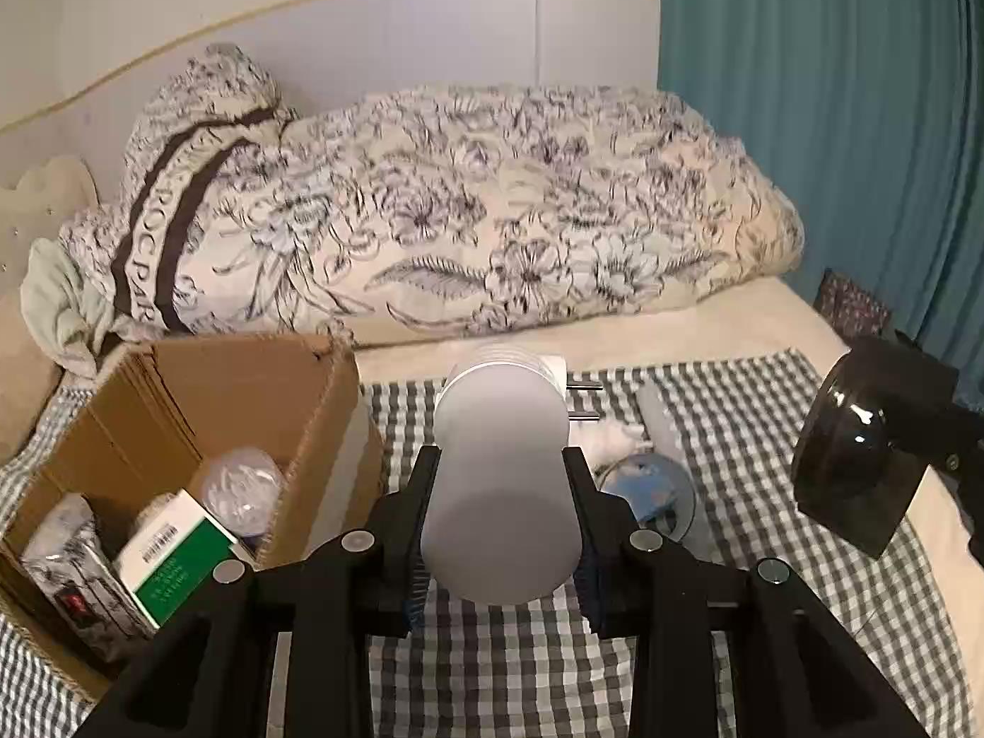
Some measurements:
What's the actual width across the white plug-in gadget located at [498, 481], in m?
around 0.030m
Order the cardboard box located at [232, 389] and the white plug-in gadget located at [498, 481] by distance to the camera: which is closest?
the white plug-in gadget
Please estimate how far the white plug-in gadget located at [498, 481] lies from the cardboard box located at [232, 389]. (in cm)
around 32.0cm
